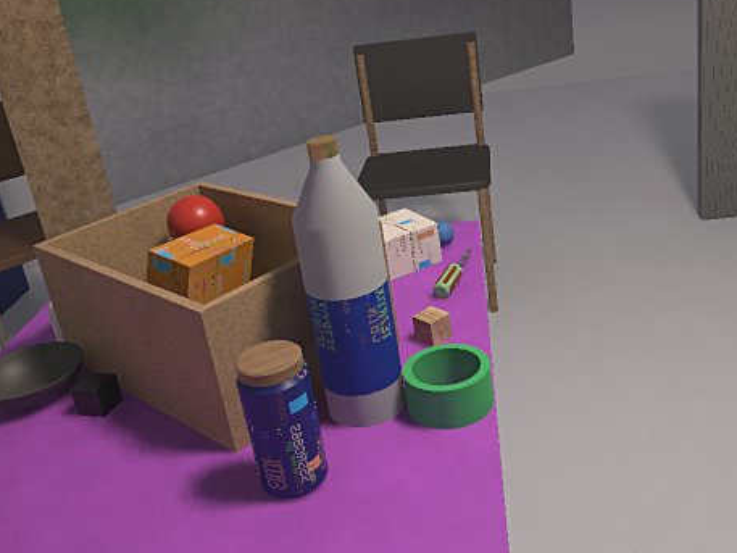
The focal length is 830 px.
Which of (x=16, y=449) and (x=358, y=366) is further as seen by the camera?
(x=16, y=449)

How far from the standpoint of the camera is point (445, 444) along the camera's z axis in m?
0.86

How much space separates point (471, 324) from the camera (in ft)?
3.52

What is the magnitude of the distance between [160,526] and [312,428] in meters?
0.17

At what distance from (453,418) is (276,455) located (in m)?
0.19

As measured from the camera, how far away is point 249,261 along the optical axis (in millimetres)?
1116

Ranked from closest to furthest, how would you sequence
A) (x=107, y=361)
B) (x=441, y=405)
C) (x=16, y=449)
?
1. (x=441, y=405)
2. (x=16, y=449)
3. (x=107, y=361)

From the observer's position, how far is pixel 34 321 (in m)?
1.29

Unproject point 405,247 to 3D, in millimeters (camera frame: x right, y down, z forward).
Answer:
(55, -43, 1225)

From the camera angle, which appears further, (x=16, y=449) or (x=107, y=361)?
(x=107, y=361)

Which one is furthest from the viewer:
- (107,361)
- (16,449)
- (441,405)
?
(107,361)

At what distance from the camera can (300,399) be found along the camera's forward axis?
2.556 feet

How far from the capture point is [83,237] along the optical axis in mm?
1123

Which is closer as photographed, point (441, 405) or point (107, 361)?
point (441, 405)

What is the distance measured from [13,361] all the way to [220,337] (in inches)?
16.27

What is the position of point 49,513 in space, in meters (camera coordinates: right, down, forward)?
(-0.319, 0.237, 0.859)

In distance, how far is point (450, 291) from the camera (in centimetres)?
114.6

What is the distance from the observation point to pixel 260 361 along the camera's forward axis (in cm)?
77.8

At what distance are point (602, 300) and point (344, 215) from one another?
79.93 inches

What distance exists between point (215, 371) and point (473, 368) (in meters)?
0.28

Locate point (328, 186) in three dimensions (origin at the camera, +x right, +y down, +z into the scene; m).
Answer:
(-0.039, -0.089, 0.812)

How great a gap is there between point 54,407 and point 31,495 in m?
0.18

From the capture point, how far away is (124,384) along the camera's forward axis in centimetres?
105.2
